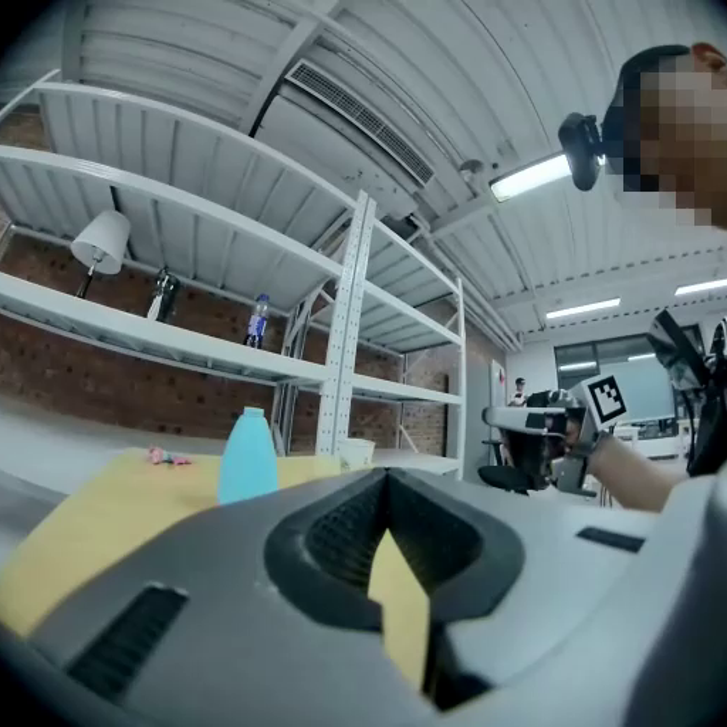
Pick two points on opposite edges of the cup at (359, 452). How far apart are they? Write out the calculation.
Actual span ≈ 7.3 cm
Edges: (338, 452), (374, 452)
Apparent span = 374 - 338 = 36 px
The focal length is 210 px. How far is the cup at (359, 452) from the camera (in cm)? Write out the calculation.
Distance from the camera = focal length * actual span / apparent span = 210 * 7.3 / 36 = 42.6 cm
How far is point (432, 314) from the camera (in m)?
2.607
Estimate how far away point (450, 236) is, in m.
2.240
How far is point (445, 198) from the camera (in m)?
1.754
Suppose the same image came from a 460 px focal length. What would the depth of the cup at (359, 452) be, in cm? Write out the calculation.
Distance from the camera = focal length * actual span / apparent span = 460 * 7.3 / 36 = 93.3 cm
